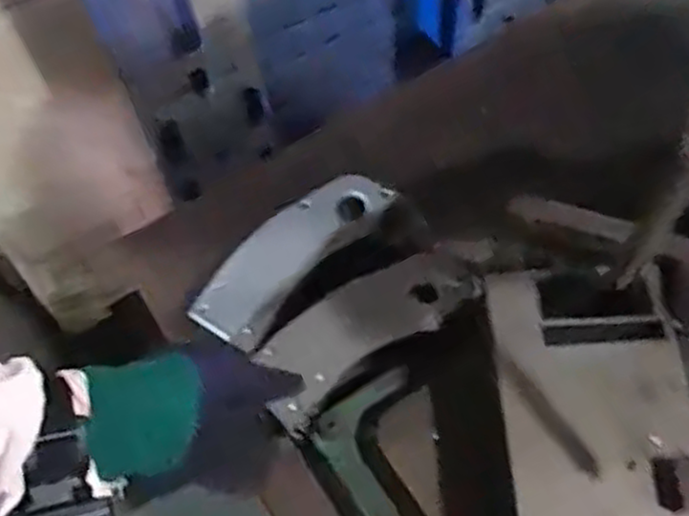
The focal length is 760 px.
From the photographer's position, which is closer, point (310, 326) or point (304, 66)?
point (310, 326)

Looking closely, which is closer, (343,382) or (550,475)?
(550,475)

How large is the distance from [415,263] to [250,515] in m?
0.797

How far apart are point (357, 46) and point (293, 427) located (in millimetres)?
655

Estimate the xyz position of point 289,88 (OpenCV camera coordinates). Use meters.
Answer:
(-0.077, -0.237, 1.059)

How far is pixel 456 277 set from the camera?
1.868 ft

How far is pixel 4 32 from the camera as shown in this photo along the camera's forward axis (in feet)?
2.834

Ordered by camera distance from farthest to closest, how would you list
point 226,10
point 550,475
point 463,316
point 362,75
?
point 362,75 > point 226,10 > point 463,316 > point 550,475

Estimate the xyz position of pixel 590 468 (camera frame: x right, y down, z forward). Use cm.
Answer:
(14.9, 12.8, 45.6)

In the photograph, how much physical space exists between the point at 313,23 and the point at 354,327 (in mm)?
572

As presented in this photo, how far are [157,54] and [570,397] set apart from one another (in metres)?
0.533

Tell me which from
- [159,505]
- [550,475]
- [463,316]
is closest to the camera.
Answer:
[550,475]

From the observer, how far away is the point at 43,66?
36.21 inches

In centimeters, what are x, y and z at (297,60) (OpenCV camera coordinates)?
(-6.4, -27.0, 103.7)

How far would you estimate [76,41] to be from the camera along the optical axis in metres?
0.919

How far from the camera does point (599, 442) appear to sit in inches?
18.20

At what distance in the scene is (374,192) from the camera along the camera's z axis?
1.980ft

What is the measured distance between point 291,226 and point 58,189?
0.562 metres

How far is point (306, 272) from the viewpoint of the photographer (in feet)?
1.971

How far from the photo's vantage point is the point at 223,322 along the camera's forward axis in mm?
603

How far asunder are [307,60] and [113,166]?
30.9cm

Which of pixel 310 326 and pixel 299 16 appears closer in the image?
pixel 310 326

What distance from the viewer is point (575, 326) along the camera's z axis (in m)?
0.495
